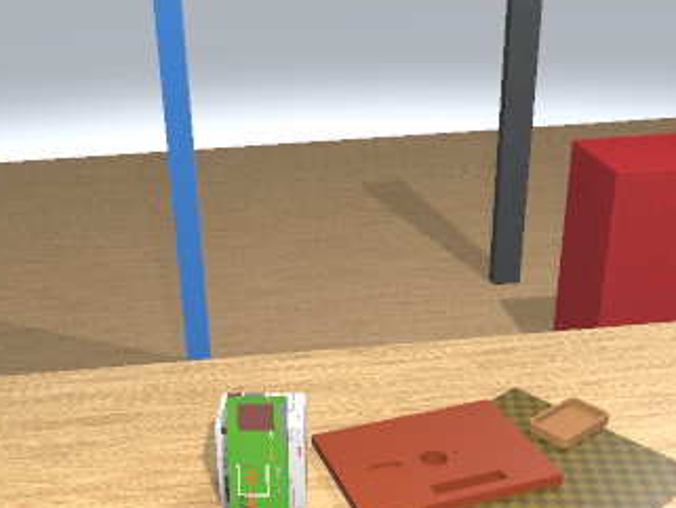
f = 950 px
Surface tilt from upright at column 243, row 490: 14 degrees
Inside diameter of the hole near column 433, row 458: 3 centimeters
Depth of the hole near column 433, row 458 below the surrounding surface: 1 centimeter
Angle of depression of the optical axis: 22 degrees
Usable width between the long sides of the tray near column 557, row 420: 4 centimeters
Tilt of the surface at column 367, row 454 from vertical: 89 degrees
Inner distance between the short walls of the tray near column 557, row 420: 7 centimeters
